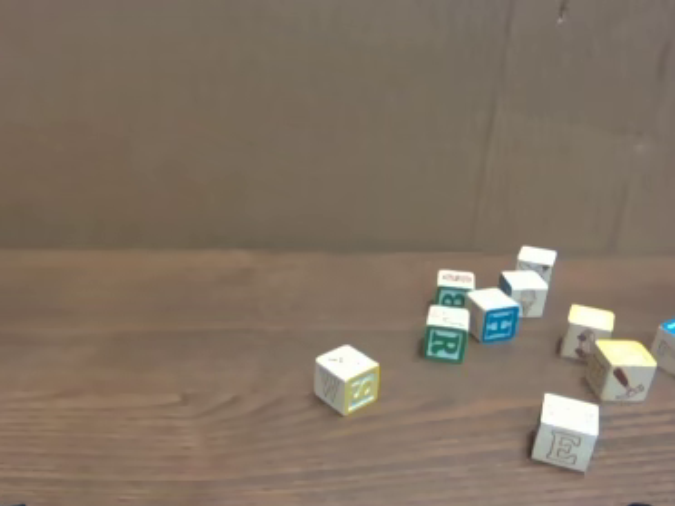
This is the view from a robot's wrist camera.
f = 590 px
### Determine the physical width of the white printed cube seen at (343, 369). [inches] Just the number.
1.8

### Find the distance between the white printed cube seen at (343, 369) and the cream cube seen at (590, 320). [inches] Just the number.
7.7

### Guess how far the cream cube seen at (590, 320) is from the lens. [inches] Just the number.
17.0

